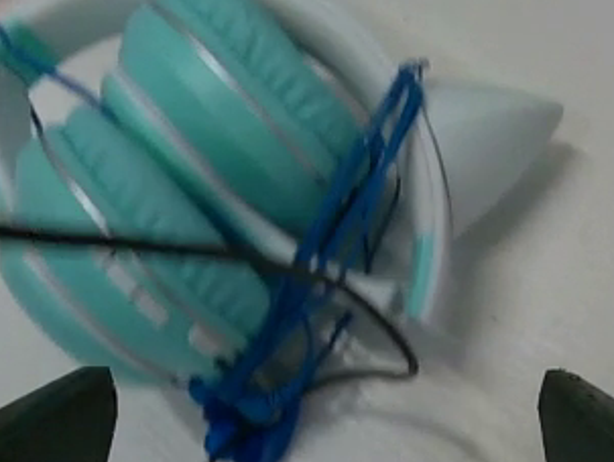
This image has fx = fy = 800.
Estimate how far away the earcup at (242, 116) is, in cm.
22.6
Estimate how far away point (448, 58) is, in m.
0.278
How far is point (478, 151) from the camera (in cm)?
22.7
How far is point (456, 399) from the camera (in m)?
0.239
